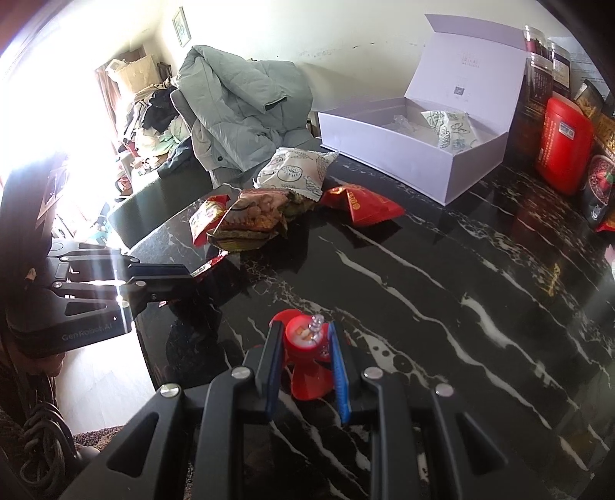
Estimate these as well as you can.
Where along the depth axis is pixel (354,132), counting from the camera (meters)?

Close to 0.265 m.

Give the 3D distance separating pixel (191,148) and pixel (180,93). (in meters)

approx 0.270 m

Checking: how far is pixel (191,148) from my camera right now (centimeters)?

Close to 80.4 cm.

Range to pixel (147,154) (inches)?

Approximately 61.4 in.

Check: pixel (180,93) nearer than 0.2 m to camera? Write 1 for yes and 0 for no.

0

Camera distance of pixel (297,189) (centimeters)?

22.4 cm from the camera.

